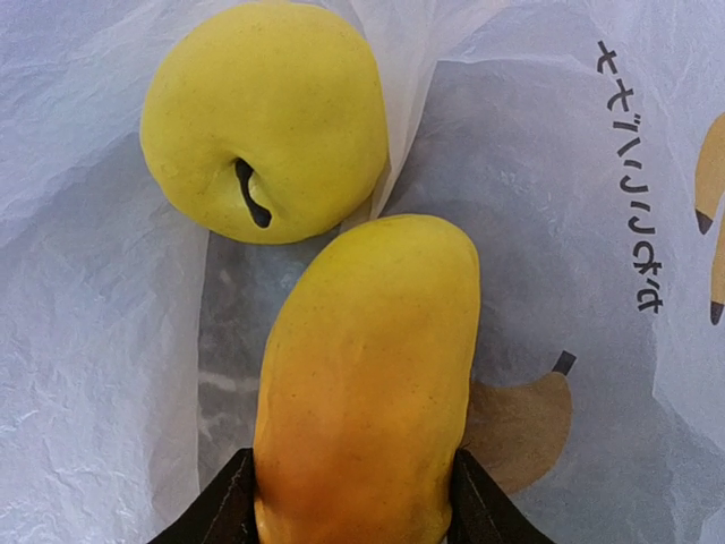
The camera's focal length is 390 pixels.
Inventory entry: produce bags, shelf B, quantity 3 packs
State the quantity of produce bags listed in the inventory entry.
The entry lists 3 packs of produce bags.
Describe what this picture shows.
A dark gripper is at a yellow-orange mango lying near a yellow apple on a thin, whitish plastic bag printed with bananas and dark characters.
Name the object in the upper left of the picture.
A yellow apple
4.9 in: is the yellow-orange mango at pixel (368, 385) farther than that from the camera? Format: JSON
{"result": false}
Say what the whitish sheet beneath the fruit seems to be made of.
It seems to be made of thin, translucent plastic.
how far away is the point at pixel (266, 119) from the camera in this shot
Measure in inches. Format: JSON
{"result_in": 3.6}
